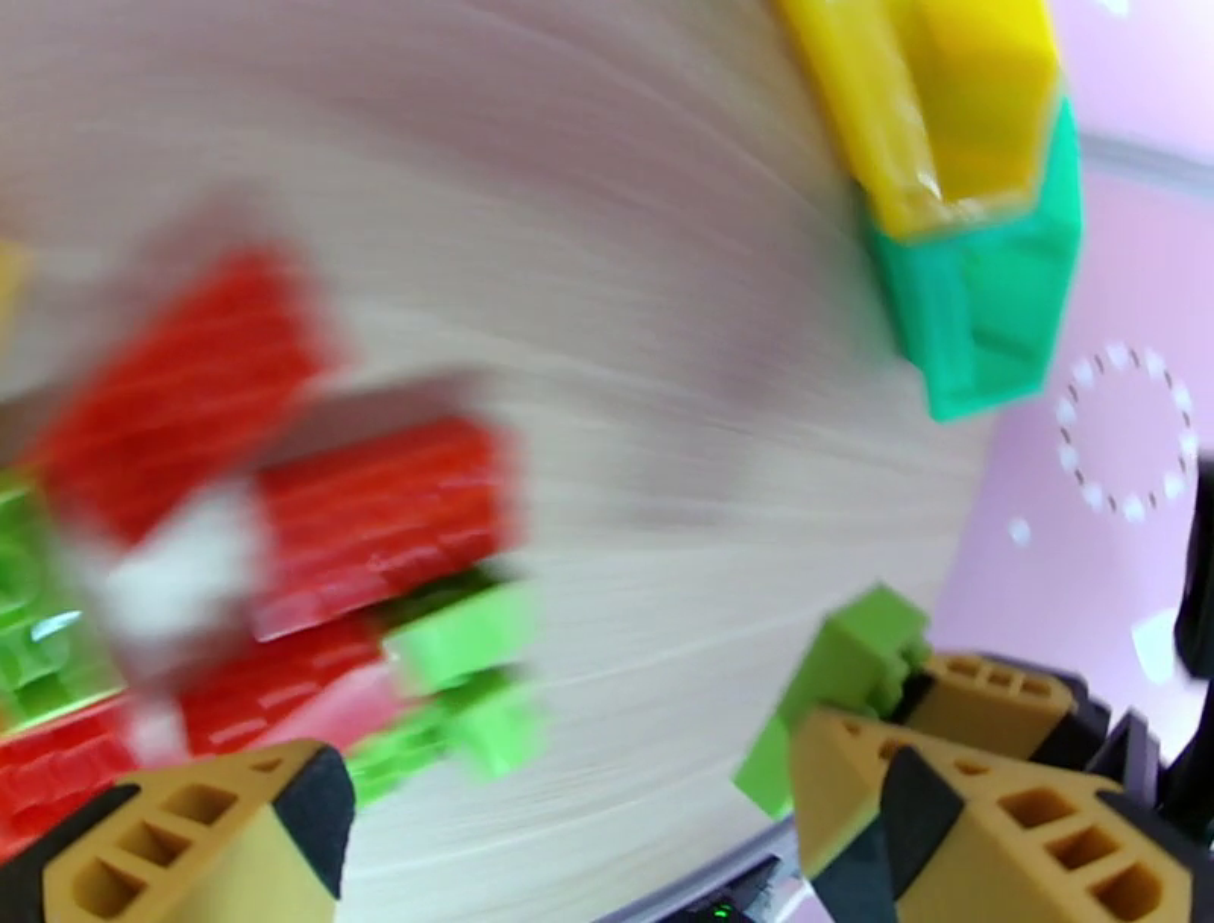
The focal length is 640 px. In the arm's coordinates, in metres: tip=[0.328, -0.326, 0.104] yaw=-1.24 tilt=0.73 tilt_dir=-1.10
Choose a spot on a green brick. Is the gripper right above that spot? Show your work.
Green brick: pixel (465, 623)
Spot straight below the gripper: (429, 612)
Gap right in the image ≈ 0.008 m
Gap up in the image ≈ -0.006 m
Image right, in the arm's axes = (cos(yaw), sin(yaw)) = (cos(-1.24), sin(-1.24)) = (0.325, -0.946)
Image up, in the arm's axes = (-sin(yaw), cos(yaw)) = (0.946, 0.325)
Move = gap right · image right + gap up · image up = 0.008 · (0.325, -0.946) + (-0.006) · (0.946, 0.325) = (-0.003, -0.010) m
Goal = tip + move = (0.328, -0.326) + (-0.003, -0.010) = (0.325, -0.336) m
Distance to move = √((-0.003)² + (-0.010)²) = 0.010 m
Lined up (within 0.02 m)? 0.010 < 0.02, so yes
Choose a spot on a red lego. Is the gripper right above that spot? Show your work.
Red lego: pixel (381, 516)
Spot straight below the gripper: (429, 612)
Gap right in the image ≈ -0.004 m
Gap up in the image ≈ 0.022 m
Image right, in the arm's axes = (cos(yaw), sin(yaw)) = (cos(-1.24), sin(-1.24)) = (0.325, -0.946)
Image up, in the arm's axes = (-sin(yaw), cos(yaw)) = (0.946, 0.325)
Move = gap right · image right + gap up · image up = -0.004 · (0.325, -0.946) + 0.022 · (0.946, 0.325) = (0.020, 0.011) m
Goal = tip + move = (0.328, -0.326) + (0.020, 0.011) = (0.348, -0.315) m
Distance to move = √(0.020² + 0.011²) = 0.023 m
Lined up (within 0.02 m)? 0.023 ≥ 0.02, so no
